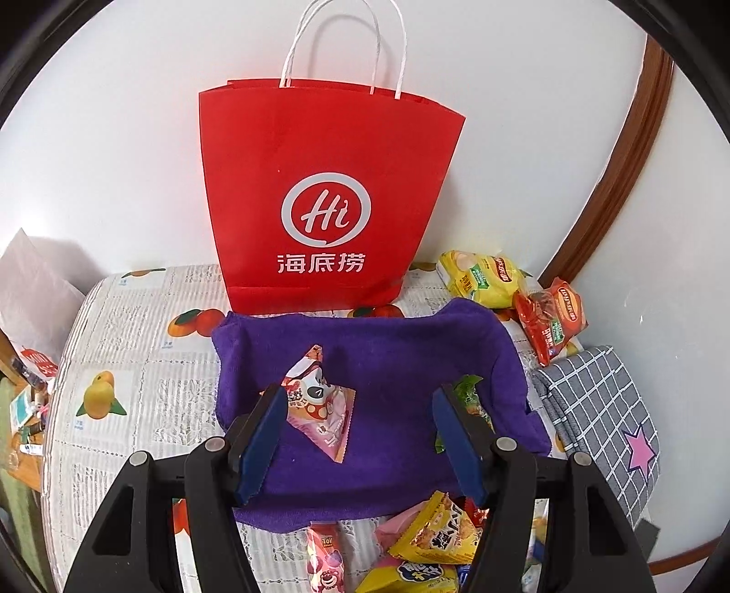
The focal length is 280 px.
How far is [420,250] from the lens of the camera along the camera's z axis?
0.467 metres

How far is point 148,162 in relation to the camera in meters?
0.235

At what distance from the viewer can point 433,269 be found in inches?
18.71

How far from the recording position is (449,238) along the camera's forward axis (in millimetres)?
457

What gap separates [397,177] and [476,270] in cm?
23.5

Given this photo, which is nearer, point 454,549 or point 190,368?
point 454,549

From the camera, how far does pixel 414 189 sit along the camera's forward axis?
0.799ft

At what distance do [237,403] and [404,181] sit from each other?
255mm

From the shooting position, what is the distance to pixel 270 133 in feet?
0.574

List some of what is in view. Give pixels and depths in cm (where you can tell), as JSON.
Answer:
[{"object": "table", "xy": [132, 365], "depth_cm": 25.5}, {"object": "folded grey checked cloth", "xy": [602, 429]}, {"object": "pink snack packet", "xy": [320, 411], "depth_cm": 22.6}, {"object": "purple cloth tray", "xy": [388, 361], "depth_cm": 32.8}, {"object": "red paper bag", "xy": [329, 183], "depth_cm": 22.2}, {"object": "green packet", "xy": [470, 392], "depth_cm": 25.8}]

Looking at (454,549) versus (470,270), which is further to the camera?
(470,270)

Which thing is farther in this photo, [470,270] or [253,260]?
[470,270]

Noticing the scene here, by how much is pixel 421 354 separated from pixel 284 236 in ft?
0.698

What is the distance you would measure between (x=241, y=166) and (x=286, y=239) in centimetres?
8.8

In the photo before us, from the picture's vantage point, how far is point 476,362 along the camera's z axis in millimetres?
342

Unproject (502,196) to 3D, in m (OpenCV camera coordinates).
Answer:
(0.242, -0.205, 0.401)

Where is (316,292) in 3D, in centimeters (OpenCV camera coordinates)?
(-5.2, -3.0, 33.0)

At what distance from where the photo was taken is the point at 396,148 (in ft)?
0.677
